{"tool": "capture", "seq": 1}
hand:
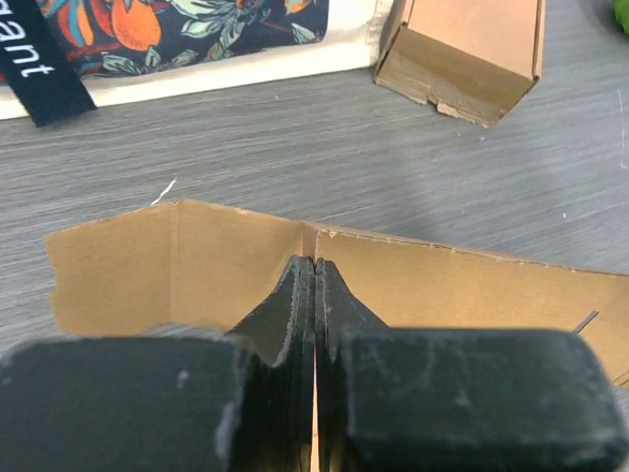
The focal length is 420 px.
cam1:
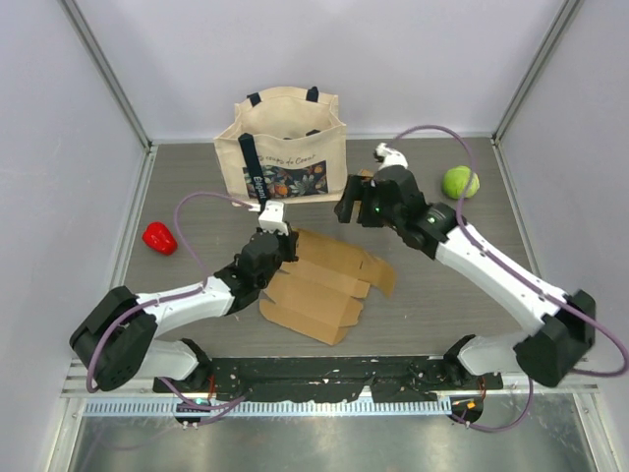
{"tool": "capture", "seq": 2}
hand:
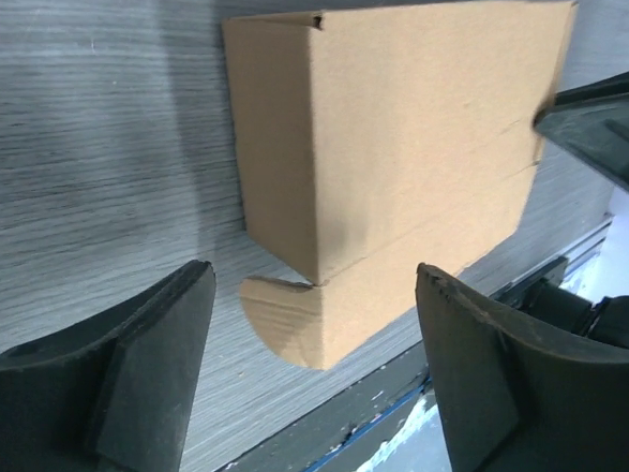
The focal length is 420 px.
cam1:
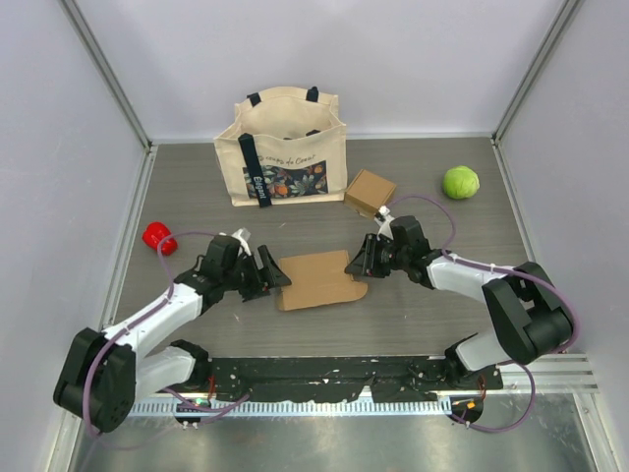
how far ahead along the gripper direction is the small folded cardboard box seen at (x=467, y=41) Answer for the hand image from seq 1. Roughly 8.4in.
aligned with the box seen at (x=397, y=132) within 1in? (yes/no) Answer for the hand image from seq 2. No.
